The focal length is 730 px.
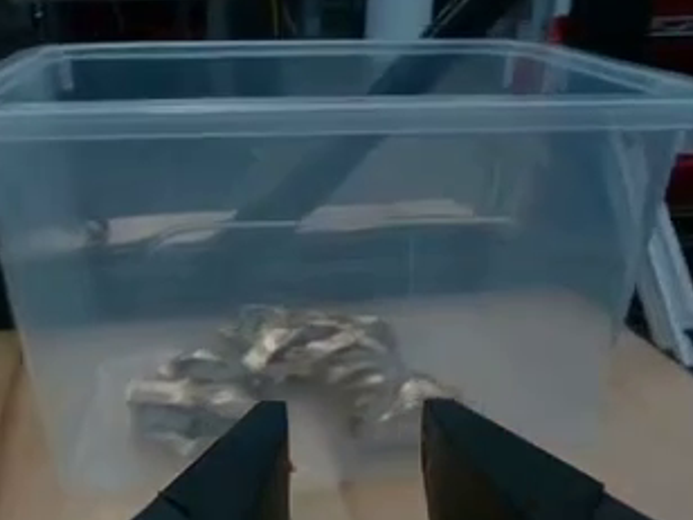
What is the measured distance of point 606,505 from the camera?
7.3 cm

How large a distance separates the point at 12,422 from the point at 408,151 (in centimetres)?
21.3

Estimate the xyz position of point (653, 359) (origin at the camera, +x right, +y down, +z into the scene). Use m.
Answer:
(0.158, 0.052, 0.391)

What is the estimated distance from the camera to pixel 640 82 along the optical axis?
0.905 feet

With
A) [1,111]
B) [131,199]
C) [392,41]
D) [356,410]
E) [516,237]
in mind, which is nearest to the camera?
[1,111]

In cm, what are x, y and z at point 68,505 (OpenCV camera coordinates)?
(-10.5, 9.2, 26.0)

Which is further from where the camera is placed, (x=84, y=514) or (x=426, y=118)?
(x=84, y=514)

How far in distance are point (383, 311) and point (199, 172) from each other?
0.082 metres

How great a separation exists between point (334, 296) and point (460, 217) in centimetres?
4.9

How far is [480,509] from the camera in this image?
0.080 meters

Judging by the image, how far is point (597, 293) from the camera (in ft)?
0.878

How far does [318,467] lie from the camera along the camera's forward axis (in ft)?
0.938

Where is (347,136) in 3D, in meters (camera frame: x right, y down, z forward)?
(0.000, -0.036, 0.217)

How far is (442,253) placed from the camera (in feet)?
0.815

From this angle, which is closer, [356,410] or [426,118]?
[426,118]

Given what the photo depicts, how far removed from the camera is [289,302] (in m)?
0.249

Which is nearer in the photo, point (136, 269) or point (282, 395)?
point (136, 269)

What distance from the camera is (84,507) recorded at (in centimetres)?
25.9

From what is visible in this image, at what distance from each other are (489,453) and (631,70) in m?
0.242

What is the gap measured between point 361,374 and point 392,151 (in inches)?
3.42

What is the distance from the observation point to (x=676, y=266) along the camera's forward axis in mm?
405

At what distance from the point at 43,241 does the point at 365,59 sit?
20.3 centimetres

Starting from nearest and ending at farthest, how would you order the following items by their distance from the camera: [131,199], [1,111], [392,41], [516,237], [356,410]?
[1,111] → [131,199] → [516,237] → [356,410] → [392,41]
